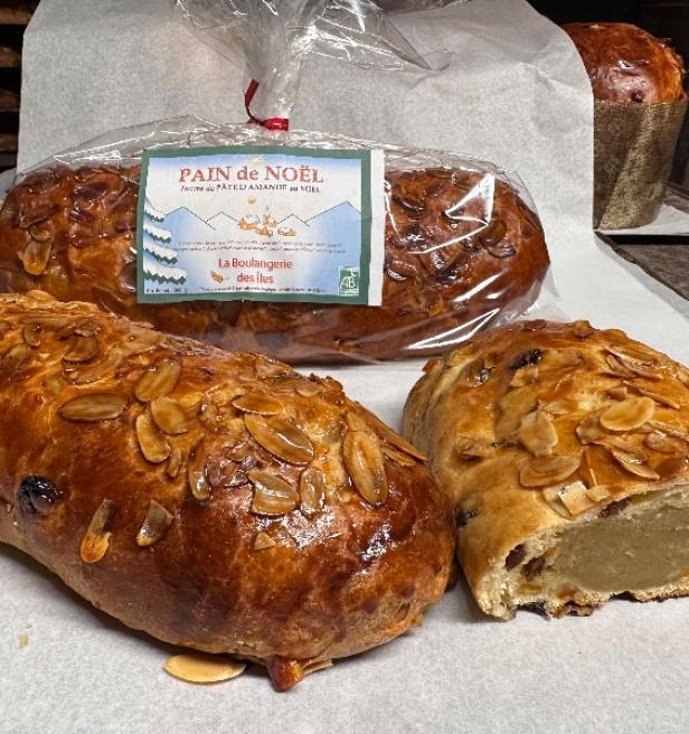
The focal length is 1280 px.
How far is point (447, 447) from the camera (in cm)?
38.0
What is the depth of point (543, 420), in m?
0.365
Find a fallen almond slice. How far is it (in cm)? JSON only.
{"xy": [204, 667], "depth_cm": 34.1}
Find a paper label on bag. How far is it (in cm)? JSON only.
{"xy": [262, 224], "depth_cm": 45.2}
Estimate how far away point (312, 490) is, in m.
0.337
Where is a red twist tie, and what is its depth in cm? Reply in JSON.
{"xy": [255, 120], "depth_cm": 51.1}
